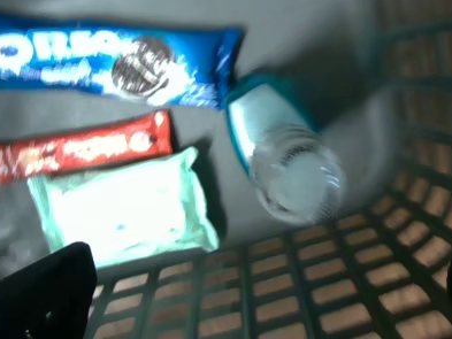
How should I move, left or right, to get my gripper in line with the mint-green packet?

left

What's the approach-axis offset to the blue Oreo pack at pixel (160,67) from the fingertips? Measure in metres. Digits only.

0.187

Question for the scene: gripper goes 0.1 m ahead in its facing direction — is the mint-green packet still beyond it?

yes

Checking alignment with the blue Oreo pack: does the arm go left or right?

left

